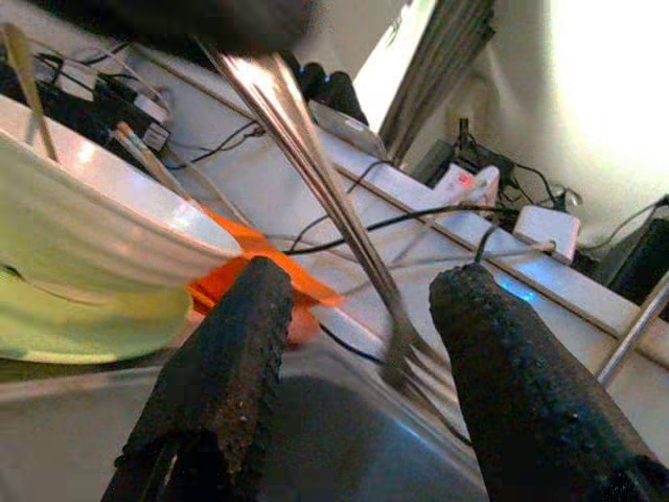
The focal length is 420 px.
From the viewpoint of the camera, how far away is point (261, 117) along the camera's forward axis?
0.283 ft

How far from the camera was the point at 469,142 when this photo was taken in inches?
24.64

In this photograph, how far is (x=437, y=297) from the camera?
0.323 ft

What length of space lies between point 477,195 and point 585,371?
50.5 centimetres

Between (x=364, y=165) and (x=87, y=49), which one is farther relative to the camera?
(x=87, y=49)

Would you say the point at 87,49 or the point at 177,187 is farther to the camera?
the point at 87,49

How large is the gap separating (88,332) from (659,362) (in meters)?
0.54

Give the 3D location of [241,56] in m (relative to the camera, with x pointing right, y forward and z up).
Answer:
(-0.016, 0.071, 0.032)

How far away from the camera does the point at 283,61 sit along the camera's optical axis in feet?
0.26

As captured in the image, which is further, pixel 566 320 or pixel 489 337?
pixel 566 320

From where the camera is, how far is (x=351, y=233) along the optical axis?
4.43 inches

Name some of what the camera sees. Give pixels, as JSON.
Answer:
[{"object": "metal fork", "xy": [315, 178]}]

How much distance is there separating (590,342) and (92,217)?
1.674 ft

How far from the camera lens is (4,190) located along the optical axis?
175mm

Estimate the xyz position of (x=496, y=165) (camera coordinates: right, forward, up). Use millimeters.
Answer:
(223, 580, 111)

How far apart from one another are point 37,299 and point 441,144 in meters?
0.57

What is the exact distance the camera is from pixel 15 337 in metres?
0.17

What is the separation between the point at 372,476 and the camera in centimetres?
42.5
